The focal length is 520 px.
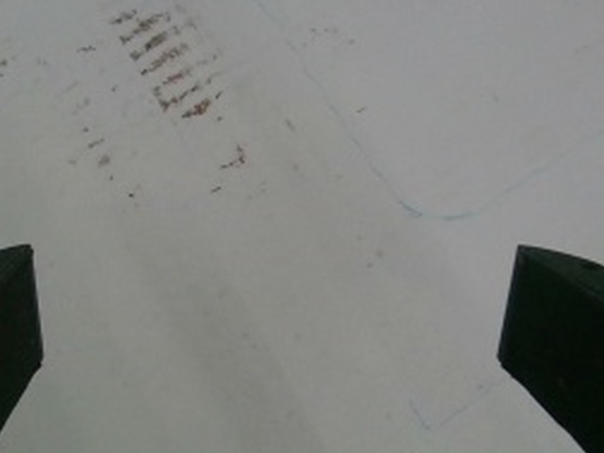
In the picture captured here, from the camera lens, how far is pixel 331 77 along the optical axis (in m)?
0.28

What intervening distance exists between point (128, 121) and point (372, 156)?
126 millimetres

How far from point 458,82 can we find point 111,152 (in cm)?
18.8

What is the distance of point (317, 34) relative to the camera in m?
0.29

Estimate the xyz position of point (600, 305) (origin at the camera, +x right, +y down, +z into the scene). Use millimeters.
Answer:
(42, 12, 82)

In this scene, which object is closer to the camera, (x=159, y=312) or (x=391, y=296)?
(x=159, y=312)

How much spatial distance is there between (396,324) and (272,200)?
84mm

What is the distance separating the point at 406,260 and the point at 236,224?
0.09 metres

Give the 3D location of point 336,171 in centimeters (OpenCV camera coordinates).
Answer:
(1.6, -2.8, 27.0)

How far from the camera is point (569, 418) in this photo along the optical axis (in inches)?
3.53

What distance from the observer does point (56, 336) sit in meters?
0.22

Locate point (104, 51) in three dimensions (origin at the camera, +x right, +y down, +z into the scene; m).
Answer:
(-0.103, -0.092, 0.261)

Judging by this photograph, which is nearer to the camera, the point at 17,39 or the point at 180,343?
the point at 180,343

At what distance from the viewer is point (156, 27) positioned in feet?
0.89

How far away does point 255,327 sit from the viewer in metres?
0.24

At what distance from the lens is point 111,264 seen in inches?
9.26

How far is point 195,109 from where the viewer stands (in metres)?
0.26

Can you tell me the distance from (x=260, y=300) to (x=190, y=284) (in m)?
0.03

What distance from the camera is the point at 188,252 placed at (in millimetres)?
244

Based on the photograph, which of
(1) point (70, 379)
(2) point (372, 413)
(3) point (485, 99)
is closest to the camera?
(1) point (70, 379)

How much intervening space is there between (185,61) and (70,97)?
0.204ft

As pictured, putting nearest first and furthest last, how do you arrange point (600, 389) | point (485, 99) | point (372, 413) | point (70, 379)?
point (600, 389)
point (70, 379)
point (372, 413)
point (485, 99)
